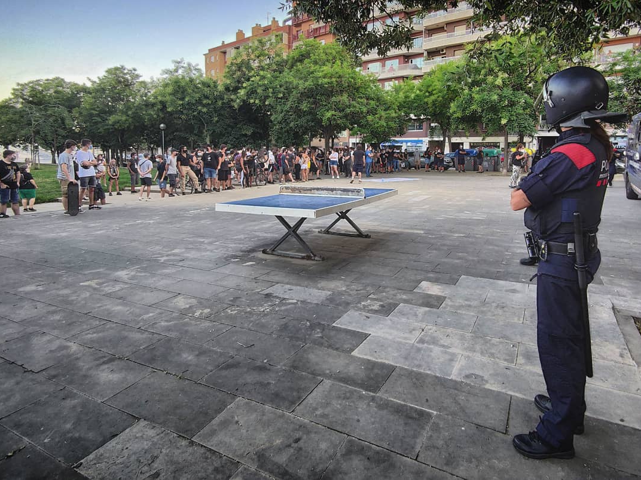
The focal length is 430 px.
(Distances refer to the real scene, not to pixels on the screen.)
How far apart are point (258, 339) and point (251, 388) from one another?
29.7 inches

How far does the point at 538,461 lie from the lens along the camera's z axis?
2045mm

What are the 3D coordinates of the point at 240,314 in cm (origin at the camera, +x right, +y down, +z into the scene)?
(-74, 70, 408)

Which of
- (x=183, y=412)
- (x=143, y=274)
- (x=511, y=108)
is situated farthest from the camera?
(x=511, y=108)

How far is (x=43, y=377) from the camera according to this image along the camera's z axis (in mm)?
3046

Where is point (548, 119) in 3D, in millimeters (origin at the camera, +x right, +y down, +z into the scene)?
(1237, -653, 2260)

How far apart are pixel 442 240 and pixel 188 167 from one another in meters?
11.5

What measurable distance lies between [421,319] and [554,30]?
311 cm

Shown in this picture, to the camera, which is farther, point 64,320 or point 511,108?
point 511,108

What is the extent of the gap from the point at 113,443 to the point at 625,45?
1790 inches

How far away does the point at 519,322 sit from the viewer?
3652 mm

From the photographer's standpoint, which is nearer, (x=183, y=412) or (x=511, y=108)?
(x=183, y=412)

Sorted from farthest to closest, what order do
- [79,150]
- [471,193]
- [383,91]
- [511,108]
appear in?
[383,91] > [511,108] > [471,193] > [79,150]

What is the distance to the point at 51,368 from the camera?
3.17 m

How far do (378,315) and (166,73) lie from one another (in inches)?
1550

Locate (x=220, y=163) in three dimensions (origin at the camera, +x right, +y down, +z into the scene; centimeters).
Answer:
(-390, -302, 1734)

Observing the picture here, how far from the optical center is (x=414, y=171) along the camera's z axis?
3259 centimetres

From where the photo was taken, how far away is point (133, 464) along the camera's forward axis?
2.18m

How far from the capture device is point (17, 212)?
11056 mm

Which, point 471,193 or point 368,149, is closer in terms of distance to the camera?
point 471,193

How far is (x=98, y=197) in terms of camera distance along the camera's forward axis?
13.1 m

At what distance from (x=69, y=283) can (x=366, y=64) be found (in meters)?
50.8

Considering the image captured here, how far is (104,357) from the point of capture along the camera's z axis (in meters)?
3.31
